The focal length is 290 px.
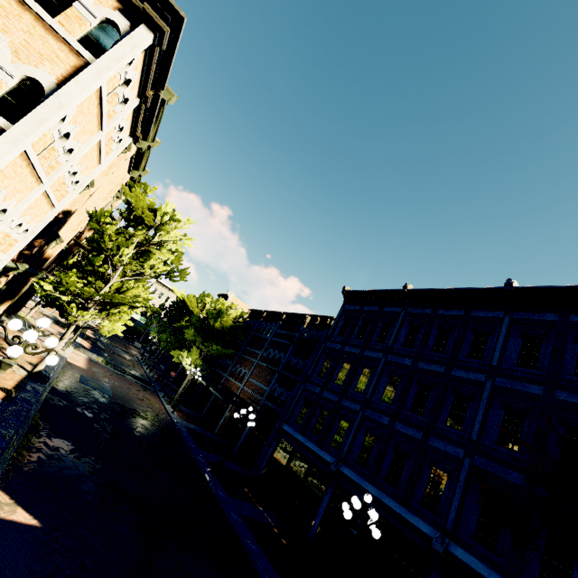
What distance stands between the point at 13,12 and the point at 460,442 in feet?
57.2

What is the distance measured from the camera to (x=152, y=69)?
8.91 meters

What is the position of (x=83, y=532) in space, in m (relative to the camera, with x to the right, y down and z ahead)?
(-4.99, 5.91, 7.02)

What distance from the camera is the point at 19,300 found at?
20.7 metres

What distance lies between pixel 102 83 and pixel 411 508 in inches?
647

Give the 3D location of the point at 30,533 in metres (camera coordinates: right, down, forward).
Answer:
(-5.55, 5.24, 6.20)

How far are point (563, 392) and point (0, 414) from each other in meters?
18.4

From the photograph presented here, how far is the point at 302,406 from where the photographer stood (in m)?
17.8

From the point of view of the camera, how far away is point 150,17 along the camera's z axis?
739 centimetres

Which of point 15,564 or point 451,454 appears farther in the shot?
point 451,454

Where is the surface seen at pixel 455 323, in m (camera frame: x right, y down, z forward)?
(7.92, 1.65, 13.73)

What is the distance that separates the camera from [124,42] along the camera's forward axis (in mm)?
7148

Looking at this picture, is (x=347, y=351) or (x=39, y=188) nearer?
(x=39, y=188)

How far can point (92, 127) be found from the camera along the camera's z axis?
28.9 ft

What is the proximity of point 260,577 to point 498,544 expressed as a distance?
286 inches

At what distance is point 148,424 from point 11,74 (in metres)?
16.8

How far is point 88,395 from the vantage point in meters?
16.1

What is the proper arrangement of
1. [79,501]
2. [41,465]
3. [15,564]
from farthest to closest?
[41,465] → [79,501] → [15,564]

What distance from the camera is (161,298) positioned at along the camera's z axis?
211 feet

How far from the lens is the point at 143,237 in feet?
54.2

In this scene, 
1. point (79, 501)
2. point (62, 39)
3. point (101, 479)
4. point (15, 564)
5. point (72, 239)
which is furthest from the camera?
point (72, 239)

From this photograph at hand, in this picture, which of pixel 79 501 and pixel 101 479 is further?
pixel 101 479

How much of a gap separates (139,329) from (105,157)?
48.5 m
